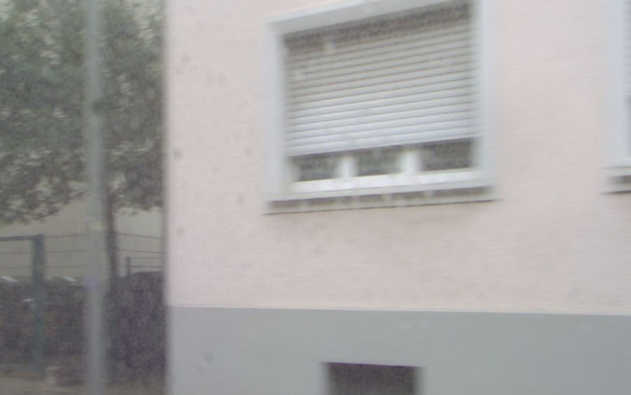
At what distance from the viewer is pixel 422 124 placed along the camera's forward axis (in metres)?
6.29

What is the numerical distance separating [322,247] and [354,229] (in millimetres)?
316

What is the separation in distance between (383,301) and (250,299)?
1.22 metres

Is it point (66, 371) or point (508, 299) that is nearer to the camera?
point (508, 299)

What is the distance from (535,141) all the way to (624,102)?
23.2 inches

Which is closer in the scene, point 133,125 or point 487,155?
point 487,155

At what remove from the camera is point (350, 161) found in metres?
6.53

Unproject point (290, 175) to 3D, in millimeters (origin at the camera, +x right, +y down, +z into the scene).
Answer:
(-239, -186, 6640)

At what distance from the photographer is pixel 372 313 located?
6.04m

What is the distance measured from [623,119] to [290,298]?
2781mm

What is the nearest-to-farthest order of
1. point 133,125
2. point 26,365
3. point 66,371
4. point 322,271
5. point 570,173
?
point 570,173 < point 322,271 < point 133,125 < point 66,371 < point 26,365

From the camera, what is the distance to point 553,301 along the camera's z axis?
5613 millimetres

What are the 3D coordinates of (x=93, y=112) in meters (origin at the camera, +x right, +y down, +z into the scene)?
(-1.62, -0.61, 5.20)

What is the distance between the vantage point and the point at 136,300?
9376 mm

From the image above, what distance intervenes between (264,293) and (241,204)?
2.66ft

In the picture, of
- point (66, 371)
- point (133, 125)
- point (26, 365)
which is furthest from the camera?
point (26, 365)

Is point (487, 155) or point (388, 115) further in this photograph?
point (388, 115)

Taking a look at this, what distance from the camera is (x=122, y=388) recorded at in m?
8.79

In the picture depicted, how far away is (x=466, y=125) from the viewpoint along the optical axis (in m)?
6.15

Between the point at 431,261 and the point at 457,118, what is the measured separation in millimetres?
1114

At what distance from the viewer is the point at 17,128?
917cm

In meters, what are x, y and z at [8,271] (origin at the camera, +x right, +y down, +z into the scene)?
(-5.79, 1.29, 12.90)

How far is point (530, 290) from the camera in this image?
568 centimetres
